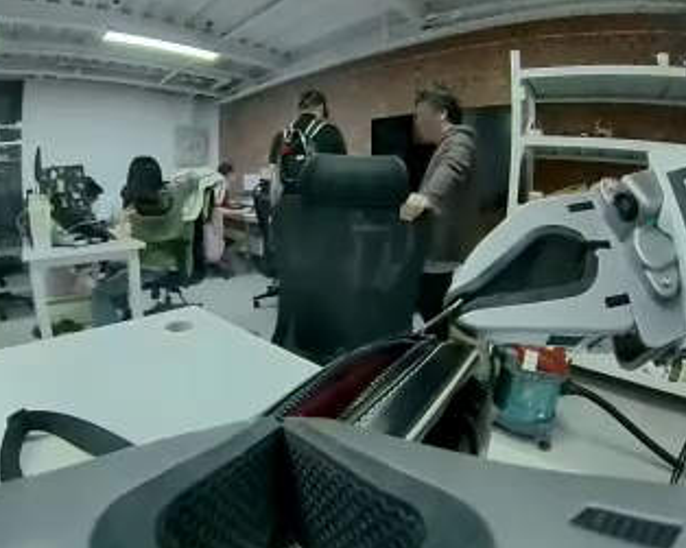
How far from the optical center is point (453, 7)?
97.14 inches

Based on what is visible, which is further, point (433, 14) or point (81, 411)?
point (433, 14)

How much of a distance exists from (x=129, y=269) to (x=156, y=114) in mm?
3634

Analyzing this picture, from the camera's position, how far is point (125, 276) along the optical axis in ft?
5.969

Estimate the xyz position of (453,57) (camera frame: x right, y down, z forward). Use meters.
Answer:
(1.031, -1.856, 2.586)

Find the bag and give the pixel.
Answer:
[409, 383]

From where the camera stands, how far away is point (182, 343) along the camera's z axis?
51.9 cm

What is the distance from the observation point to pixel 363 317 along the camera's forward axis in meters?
1.050

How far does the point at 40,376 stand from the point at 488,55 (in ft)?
10.809

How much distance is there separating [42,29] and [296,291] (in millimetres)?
3893

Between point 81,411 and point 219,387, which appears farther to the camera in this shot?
point 219,387

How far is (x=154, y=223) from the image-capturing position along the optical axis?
1.717 m

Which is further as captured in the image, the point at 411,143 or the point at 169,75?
the point at 169,75

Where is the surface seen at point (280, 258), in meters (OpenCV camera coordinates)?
(-0.201, -0.050, 1.061)

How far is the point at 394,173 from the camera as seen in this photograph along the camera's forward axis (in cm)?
103.4

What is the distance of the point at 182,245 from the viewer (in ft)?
6.299

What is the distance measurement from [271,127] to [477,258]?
4376 mm

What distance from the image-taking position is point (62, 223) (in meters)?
1.248
